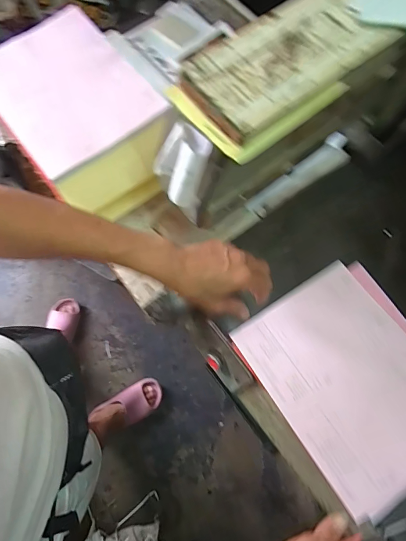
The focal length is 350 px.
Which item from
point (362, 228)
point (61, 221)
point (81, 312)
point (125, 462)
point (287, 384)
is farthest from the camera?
point (81, 312)

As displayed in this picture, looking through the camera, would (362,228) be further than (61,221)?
Yes

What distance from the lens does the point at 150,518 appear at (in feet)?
4.095

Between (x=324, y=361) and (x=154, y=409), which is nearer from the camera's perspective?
(x=324, y=361)

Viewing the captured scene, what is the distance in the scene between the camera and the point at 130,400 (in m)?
1.298

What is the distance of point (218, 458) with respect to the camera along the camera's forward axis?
1342 millimetres

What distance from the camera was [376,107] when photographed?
23.24 inches

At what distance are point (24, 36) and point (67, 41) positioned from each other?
93 mm

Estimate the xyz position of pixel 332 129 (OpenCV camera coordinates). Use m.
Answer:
(0.172, -0.189, 0.479)

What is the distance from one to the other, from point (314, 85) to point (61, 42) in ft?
1.426

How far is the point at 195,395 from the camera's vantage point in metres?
1.382

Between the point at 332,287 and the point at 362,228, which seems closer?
the point at 332,287

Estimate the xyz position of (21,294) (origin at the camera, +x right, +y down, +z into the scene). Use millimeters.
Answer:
(-795, 105, 1480)

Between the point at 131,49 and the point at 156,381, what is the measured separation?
1096 millimetres

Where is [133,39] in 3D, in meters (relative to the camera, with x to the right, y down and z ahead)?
(-0.155, -0.507, 0.754)

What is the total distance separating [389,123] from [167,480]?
1.298m

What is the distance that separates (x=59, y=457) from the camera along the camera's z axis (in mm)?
409

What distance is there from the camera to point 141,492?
4.187ft

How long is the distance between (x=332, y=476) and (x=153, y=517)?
3.394 ft

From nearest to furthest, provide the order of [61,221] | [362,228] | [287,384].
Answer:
[61,221] < [287,384] < [362,228]

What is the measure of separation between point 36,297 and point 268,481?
46.31 inches

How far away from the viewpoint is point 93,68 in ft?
1.826

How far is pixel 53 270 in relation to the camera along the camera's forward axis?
1.508 meters
